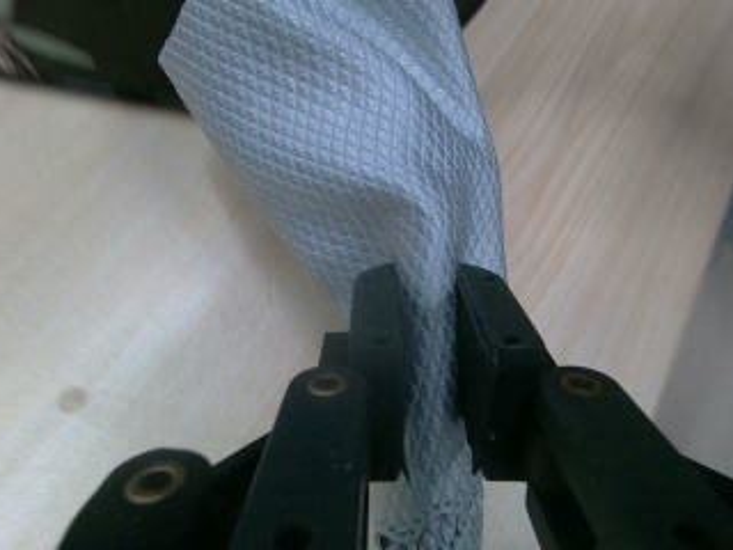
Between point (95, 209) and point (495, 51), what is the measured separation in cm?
15.6

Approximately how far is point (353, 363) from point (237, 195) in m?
0.099

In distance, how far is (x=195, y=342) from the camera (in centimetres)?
14.2

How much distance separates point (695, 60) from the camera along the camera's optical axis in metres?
0.218

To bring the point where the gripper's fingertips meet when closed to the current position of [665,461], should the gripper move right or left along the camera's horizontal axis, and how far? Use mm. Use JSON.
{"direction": "right", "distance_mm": 22}

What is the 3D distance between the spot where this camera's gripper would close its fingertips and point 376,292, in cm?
2.8

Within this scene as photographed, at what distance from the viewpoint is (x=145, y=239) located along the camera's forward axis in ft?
0.484

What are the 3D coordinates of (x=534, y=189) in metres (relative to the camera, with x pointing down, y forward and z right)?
(-0.031, 0.180, 0.061)

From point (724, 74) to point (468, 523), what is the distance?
0.781ft

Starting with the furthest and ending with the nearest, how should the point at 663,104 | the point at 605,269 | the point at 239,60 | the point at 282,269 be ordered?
the point at 663,104
the point at 605,269
the point at 282,269
the point at 239,60

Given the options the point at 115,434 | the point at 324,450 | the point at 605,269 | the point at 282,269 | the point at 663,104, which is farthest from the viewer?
the point at 663,104

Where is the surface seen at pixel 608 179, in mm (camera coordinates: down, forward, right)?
(-36, 188, 93)

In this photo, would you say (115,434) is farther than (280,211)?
Yes

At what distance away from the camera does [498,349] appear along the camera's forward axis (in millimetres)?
72

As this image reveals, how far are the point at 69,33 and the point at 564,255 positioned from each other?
0.164 m

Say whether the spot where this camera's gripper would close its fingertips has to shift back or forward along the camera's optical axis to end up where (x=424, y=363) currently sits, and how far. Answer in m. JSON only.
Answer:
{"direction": "back", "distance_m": 0.023}

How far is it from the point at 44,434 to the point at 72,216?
60mm

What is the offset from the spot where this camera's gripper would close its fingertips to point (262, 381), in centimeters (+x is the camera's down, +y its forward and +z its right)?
(2.3, 3.0, -4.2)

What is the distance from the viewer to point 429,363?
90mm

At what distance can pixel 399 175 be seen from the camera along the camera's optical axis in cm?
9.0

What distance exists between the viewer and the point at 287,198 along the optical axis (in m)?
0.098

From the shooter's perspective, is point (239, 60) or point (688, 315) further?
point (688, 315)

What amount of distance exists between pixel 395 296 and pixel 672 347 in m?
0.136

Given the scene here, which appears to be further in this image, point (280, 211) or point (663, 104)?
point (663, 104)

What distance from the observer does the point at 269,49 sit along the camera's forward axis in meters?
0.089

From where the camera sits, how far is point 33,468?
0.413 feet

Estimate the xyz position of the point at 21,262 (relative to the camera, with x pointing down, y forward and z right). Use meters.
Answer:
(-0.003, 0.139, -0.096)
